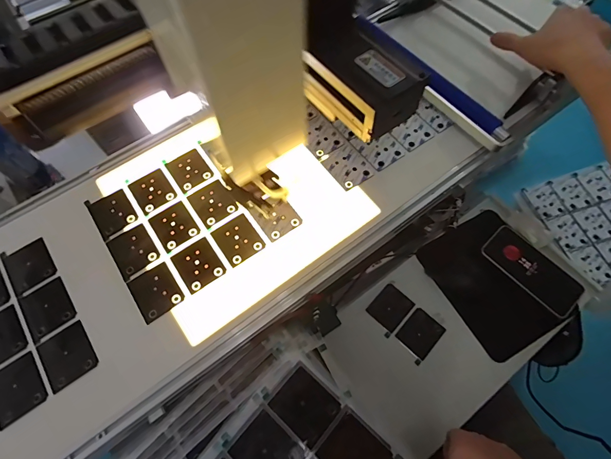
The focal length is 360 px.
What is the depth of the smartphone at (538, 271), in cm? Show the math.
Opposite edges: (490, 237), (574, 306)
Physical span parallel to the image plane ≈ 18.3 cm
Span in the image = sqrt((574 - 490)^2 + (306 - 237)^2) = 109 px
Depth = focal length * physical span / span in the image = 360 * 18.3 / 109 = 60.4 cm
